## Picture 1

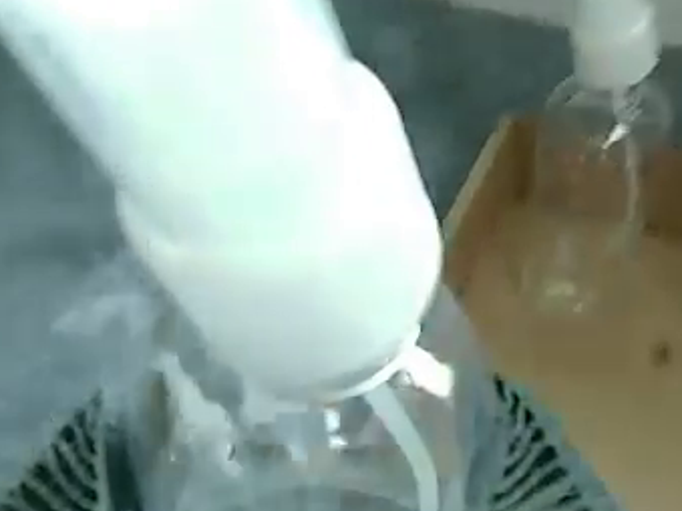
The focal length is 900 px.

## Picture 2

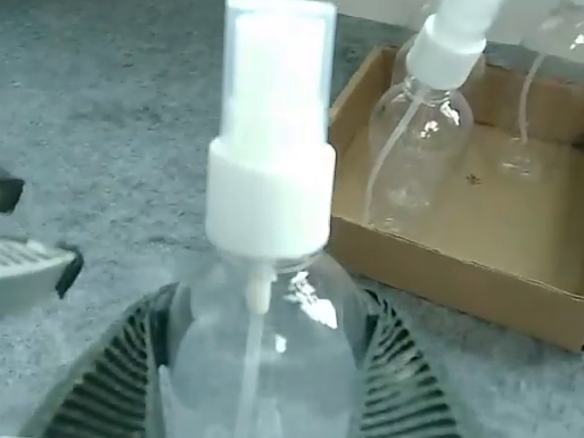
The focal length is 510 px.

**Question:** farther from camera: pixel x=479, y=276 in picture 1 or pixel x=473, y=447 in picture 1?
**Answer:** pixel x=479, y=276 in picture 1

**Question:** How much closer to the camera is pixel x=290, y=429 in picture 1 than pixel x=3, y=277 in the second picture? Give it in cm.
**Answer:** 8.0cm

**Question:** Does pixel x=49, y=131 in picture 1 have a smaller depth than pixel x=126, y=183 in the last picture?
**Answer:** no

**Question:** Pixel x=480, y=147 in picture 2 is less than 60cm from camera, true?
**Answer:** yes

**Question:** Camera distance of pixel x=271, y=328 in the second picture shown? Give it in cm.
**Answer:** 9.9cm

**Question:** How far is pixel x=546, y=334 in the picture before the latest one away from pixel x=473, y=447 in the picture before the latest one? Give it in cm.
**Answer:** 23.9cm

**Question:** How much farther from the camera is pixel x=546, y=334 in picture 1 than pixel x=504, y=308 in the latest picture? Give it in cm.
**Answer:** 11.3cm

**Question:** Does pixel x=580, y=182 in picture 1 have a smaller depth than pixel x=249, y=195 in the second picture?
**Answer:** no

